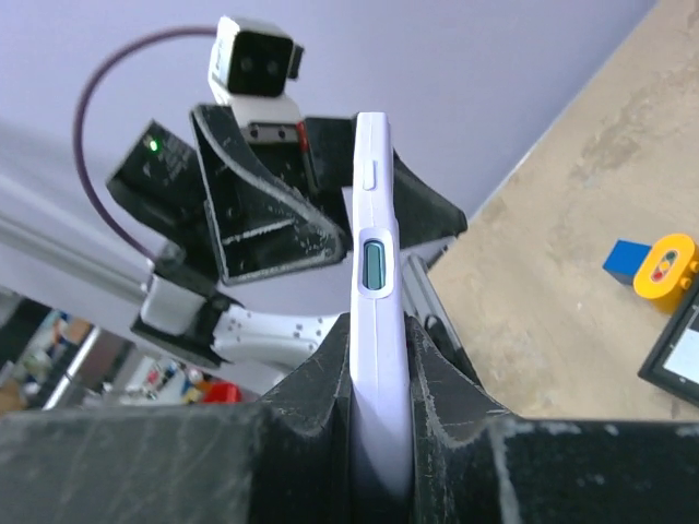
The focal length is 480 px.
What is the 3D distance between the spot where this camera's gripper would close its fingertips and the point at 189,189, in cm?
24.1

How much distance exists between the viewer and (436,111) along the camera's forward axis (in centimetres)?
72.1

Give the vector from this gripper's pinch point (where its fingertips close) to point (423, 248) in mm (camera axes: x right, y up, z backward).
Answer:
(122, 52, -688)

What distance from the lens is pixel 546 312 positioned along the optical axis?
507 millimetres

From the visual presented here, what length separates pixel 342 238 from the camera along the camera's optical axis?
0.218 m

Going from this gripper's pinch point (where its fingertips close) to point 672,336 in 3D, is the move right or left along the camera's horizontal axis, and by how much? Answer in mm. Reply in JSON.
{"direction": "right", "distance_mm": 246}

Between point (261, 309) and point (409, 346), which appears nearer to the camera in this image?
point (409, 346)

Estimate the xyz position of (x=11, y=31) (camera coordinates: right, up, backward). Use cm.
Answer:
(-45.9, 31.4, -68.2)

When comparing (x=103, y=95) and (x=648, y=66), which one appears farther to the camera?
(x=103, y=95)

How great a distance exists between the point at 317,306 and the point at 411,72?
42.5cm

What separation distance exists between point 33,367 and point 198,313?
821mm

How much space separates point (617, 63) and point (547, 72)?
10.3 centimetres

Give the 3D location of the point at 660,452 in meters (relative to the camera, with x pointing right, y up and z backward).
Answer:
(0.022, -0.013, -0.031)

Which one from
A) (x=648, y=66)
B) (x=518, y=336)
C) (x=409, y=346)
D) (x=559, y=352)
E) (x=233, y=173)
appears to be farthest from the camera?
(x=648, y=66)

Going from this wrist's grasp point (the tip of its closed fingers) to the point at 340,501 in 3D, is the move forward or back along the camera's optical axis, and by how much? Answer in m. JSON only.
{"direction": "back", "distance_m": 0.079}

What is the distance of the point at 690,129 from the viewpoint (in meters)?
0.462

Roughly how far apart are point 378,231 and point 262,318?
490 mm

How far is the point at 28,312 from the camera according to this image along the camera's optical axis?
110.4 cm

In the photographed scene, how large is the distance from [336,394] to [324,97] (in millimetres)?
675

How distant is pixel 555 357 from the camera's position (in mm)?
467

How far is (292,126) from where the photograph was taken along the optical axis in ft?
1.048

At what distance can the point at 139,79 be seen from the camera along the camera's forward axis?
70.7 centimetres

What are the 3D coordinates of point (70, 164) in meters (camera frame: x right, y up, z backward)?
(-0.438, 0.154, -0.780)

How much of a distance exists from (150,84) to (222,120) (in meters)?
0.530

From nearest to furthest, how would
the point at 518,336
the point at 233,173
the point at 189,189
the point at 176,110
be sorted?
the point at 233,173 → the point at 189,189 → the point at 518,336 → the point at 176,110

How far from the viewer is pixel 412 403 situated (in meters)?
0.089

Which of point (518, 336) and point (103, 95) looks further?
point (103, 95)
